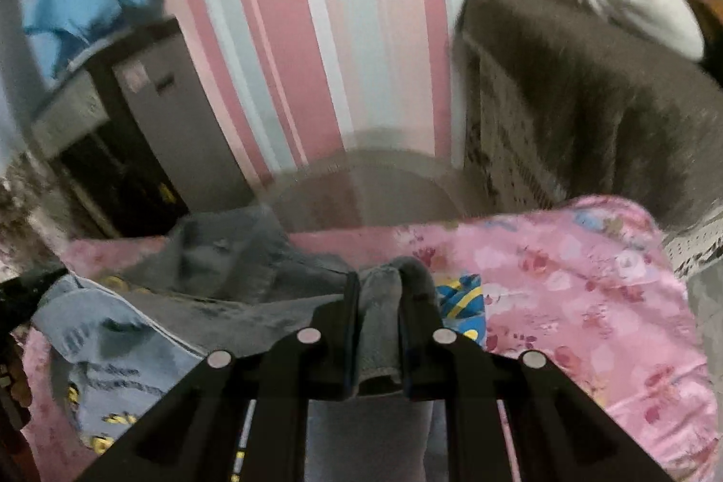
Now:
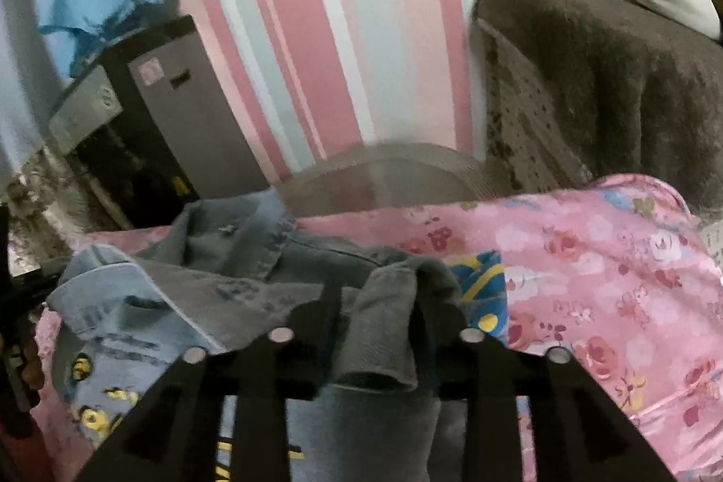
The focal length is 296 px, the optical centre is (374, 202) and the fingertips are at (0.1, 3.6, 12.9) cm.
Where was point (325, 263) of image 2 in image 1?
[322, 281]
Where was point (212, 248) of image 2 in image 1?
[209, 262]
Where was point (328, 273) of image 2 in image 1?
[325, 289]
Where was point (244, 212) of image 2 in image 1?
[239, 227]
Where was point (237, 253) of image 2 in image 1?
[237, 270]
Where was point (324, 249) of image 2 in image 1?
[319, 267]
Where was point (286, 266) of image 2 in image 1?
[284, 283]
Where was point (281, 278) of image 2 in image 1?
[280, 294]
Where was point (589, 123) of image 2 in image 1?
[566, 146]
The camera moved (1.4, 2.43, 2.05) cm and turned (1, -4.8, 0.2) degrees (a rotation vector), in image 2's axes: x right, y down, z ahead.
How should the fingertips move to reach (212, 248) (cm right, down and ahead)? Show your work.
In image 1: (209, 262)
Lens distortion: too large to triangulate
Depth ~ 27.2 cm
Right of the camera ~ -16.9 cm
Down from the camera ~ 4.8 cm
Offset = (right, down, depth) - fingertips = (-16.9, 4.8, 27.2) - (0.1, 3.6, 12.9) = (-17.0, 1.2, 14.3) cm
Between the fingers? no
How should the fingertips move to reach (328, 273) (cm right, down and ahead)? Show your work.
In image 1: (325, 289)
Lens distortion: small
Without the rotation = (325, 289) rotated by (-1, 4.8, -0.2) degrees = (350, 294)
Disparity in x = 350 - 328 = 22 px
Pixels from centre = 350 - 374 = -24 px
Depth = (focal length * move right - pixels from centre * move ahead) / disparity = (296 * 1.4 - (-24) * 2.05) / 22 = (414.4 - (-49.2)) / 22 = 463.6 / 22 = 21.1 cm
Right of the camera ~ -3.3 cm
Down from the camera ~ 5.2 cm
Offset = (right, down, depth) - fingertips = (-3.3, 5.2, 21.1) - (0.1, 3.6, 12.9) = (-3.4, 1.6, 8.2) cm
Between the fingers? no
